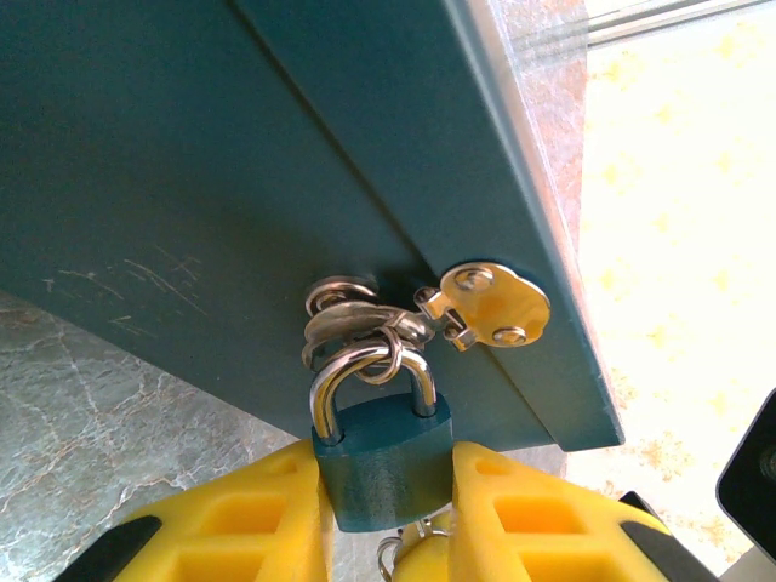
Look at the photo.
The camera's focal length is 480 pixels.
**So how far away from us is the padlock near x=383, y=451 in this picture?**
3.0in

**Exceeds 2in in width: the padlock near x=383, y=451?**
nope

